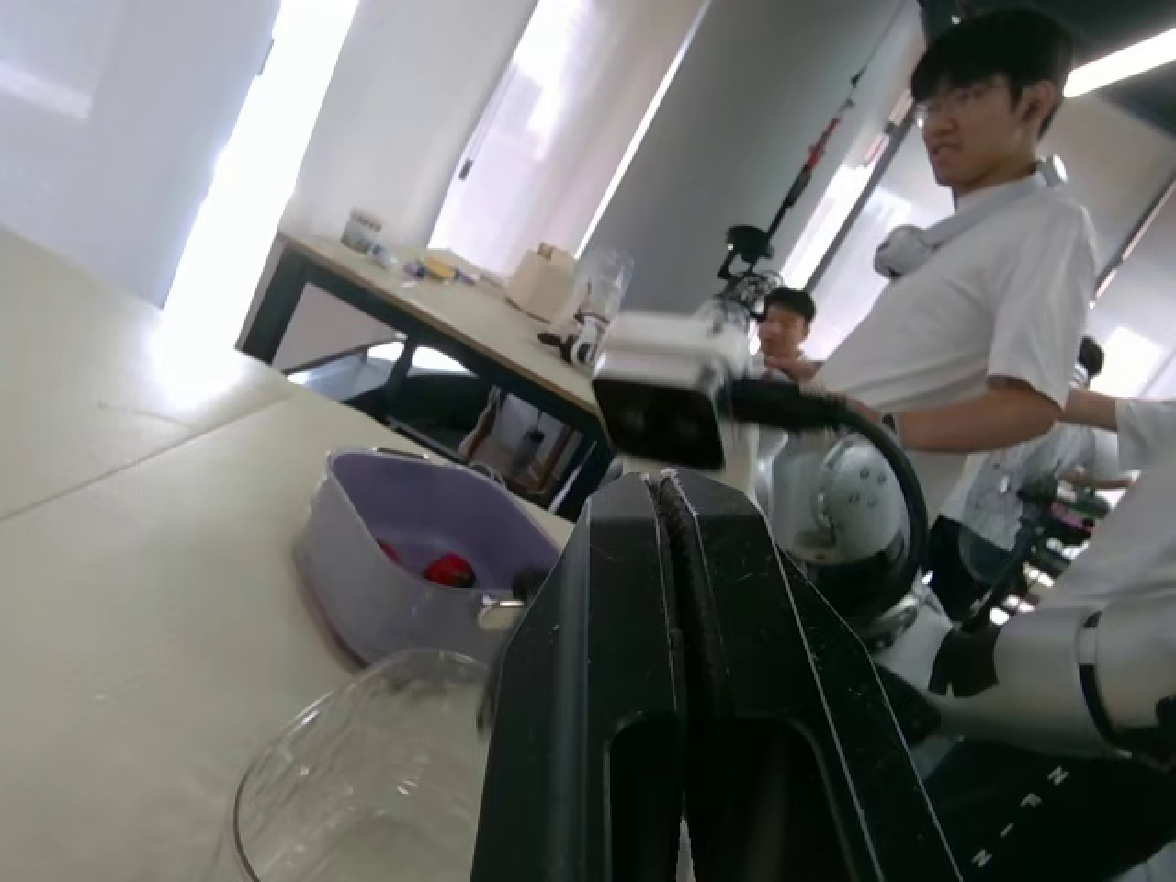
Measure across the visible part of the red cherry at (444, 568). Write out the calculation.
Actual size ≈ 3.1 cm
Edge pixels: (428, 566), (473, 573)
Size in pixels = sqrt((473 - 428)^2 + (573 - 566)^2) = 46 px
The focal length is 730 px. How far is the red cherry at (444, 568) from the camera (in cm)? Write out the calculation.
Depth = focal length * actual size / size in pixels = 730 * 3.1 / 46 = 49.2 cm
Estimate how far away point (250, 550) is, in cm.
43.8
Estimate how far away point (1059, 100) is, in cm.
95.3
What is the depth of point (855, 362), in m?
1.055
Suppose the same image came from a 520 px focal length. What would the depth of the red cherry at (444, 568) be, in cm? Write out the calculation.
Depth = focal length * actual size / size in pixels = 520 * 3.1 / 46 = 35.0 cm
